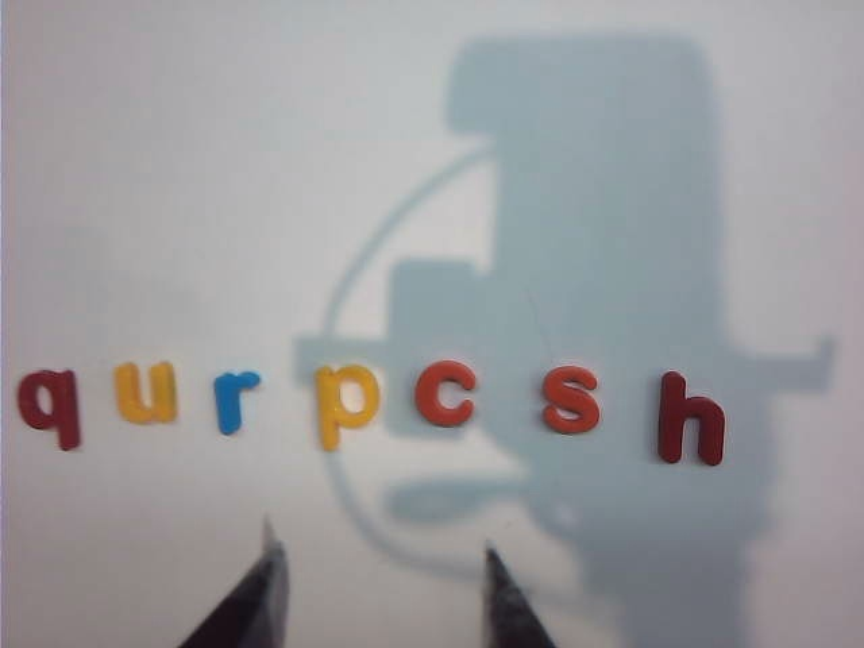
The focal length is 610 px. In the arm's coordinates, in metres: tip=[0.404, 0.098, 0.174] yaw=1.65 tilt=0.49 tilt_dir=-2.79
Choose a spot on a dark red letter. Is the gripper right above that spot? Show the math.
Dark red letter: pixel (679, 408)
Spot straight below the gripper: (470, 395)
Offset right in the image ~ 0.072 m
Offset up in the image ~ -0.001 m
Image right, in the arm's axes = (cos(yaw), sin(yaw)) = (cos(1.65), sin(1.65)) = (-0.079, 0.997)
Image up, in the arm's axes = (-sin(yaw), cos(yaw)) = (-0.997, -0.079)
Move = offset right * image right + offset up * image up = 0.072 * (-0.079, 0.997) + (-0.001) * (-0.997, -0.079) = (-0.005, 0.072) m
Goal = tip + move = (0.404, 0.098) + (-0.005, 0.072) = (0.399, 0.170) m
Distance to move = sqrt((-0.005)**2 + 0.072**2) = 0.072 m
Lined up (within 0.02 m)? 0.072 >= 0.02, so no
